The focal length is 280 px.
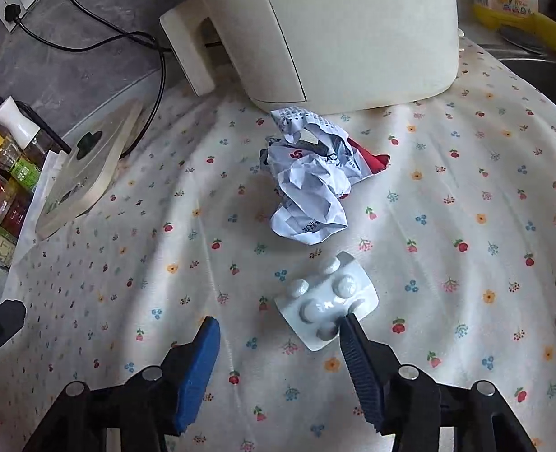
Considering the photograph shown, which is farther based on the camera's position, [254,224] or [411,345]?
[254,224]

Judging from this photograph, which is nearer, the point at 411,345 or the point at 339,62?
the point at 411,345

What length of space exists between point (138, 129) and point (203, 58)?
147mm

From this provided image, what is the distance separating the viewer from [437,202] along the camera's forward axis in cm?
14.4

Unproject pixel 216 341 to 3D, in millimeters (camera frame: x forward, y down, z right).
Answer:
(107, 48, -26)

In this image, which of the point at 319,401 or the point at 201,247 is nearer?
the point at 319,401

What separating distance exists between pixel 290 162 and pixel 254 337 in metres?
0.092

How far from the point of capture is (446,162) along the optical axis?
0.512 ft

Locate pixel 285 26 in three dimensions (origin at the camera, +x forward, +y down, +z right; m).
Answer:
(0.145, -0.129, 0.005)

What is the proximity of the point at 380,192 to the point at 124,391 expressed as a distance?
0.521 ft

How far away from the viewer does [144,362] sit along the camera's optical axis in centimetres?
14.6

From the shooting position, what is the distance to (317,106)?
19.8 cm

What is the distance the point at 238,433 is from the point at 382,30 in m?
0.254

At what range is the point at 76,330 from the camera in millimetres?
187

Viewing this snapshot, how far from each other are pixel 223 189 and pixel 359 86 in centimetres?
12.9

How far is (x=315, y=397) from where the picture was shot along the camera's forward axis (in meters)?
0.111

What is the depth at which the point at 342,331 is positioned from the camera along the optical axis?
10.8 centimetres

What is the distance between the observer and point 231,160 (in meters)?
0.226

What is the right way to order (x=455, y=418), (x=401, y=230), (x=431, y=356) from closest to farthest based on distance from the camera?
(x=455, y=418)
(x=431, y=356)
(x=401, y=230)

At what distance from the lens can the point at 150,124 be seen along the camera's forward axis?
0.301m

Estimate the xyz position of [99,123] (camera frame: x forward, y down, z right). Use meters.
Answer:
(0.382, -0.182, -0.303)

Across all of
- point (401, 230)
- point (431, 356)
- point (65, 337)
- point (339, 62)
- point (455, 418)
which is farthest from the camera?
point (65, 337)

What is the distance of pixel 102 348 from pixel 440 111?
32.2cm
